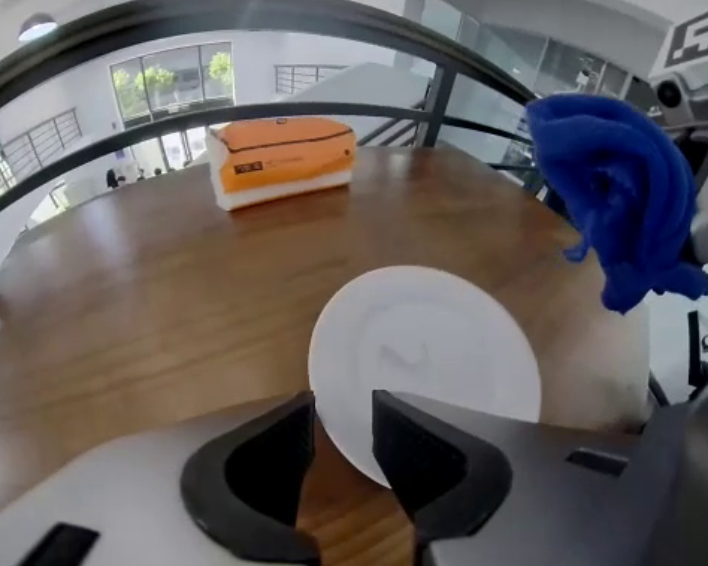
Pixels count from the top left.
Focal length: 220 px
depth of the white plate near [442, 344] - 0.132m
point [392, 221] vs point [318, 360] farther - point [392, 221]
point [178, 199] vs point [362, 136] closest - point [178, 199]
